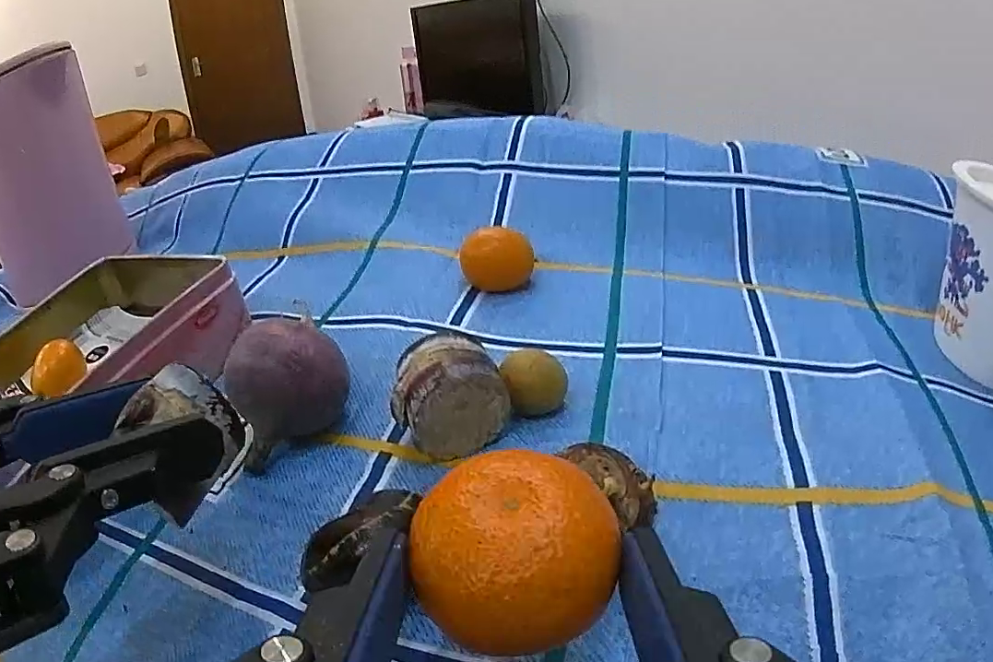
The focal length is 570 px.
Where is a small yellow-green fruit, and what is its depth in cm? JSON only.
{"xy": [532, 373], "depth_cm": 21.6}
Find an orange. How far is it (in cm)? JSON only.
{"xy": [516, 536], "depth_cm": 10.6}
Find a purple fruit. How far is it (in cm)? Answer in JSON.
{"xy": [286, 378], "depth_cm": 20.2}
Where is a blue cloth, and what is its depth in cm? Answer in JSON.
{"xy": [875, 511], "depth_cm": 16.2}
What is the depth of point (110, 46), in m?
2.717
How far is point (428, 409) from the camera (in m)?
0.193
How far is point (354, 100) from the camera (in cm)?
310.1
